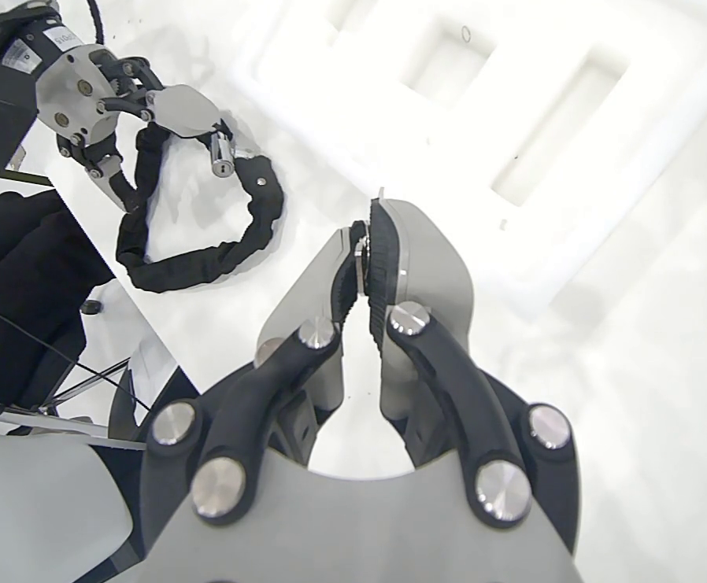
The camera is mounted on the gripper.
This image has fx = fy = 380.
What's the camera's distance to the cylinder at (222, 155)? Answer in centimetres.

31.3 cm

What's the camera's distance to pixel (409, 19)? Answer in centimetres.

23.5 cm

What's the camera's distance to pixel (461, 484)? Answer in centimetres.

6.5 cm

What's the camera's distance to pixel (666, 377)? Answer in centimetres.

22.1 cm

What's the camera's distance to pixel (2, 242)? Answer in centimetres.

68.1 cm

What's the camera's distance to pixel (579, 319)? Answer in centimetres.

24.0 cm

Hey, which is nearer the camera, pixel (72, 554) or pixel (120, 304)?

Pixel (72, 554)

